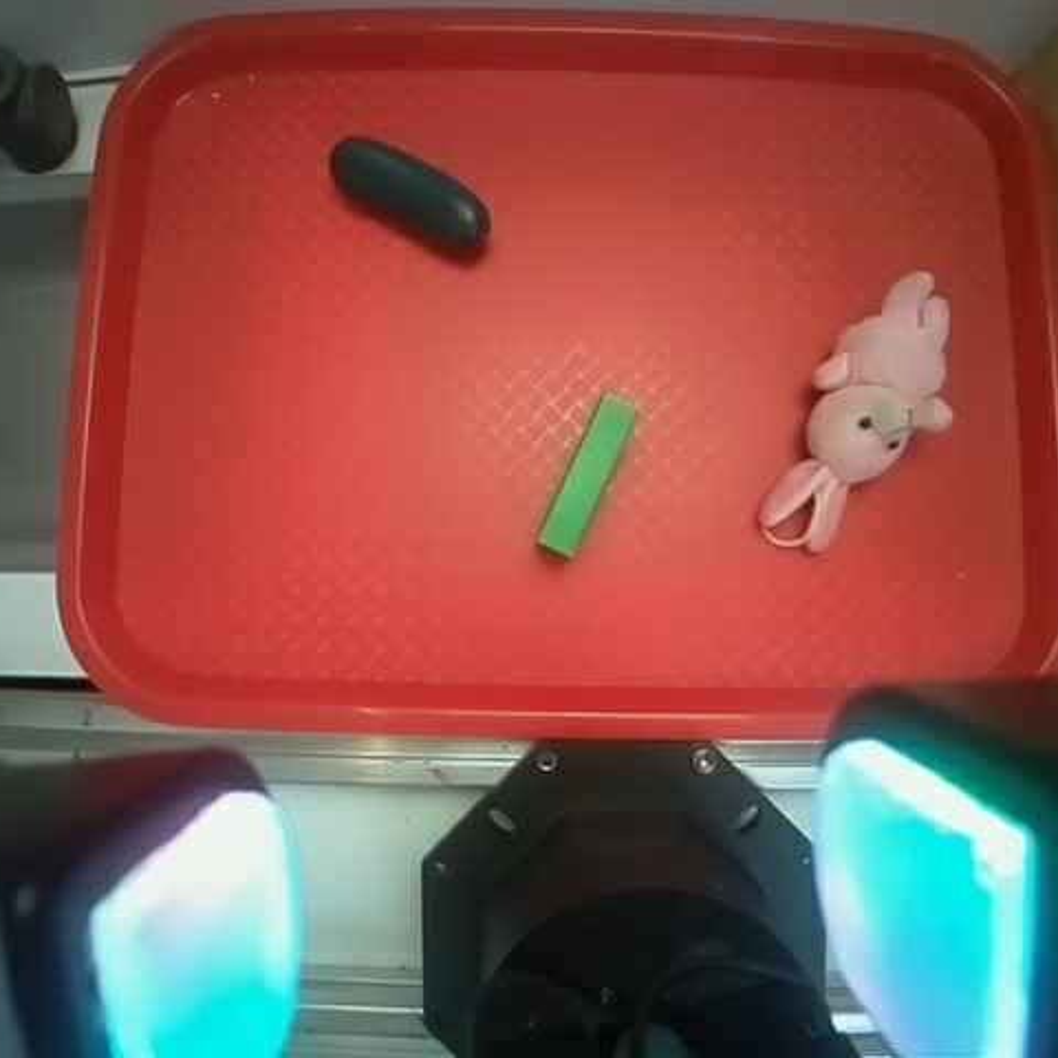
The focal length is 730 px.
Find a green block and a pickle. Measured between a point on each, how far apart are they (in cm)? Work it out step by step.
Green block: at (585, 472), depth ≈ 27.4 cm
Pickle: at (413, 192), depth ≈ 28.5 cm
Offset across the image ≈ 13.2 cm
Depth offset = 28.5 - 27.4 = 1.1 cm
Distance = √(offset across the image² + depth offset²) = √(13.2² + 1.1²) = 13.2 cm
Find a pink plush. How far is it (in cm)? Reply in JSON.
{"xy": [867, 411], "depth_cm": 27.8}
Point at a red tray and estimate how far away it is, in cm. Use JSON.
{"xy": [336, 598], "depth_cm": 29.2}
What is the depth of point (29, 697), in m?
0.291
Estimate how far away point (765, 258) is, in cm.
30.7
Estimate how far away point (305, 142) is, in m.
0.305
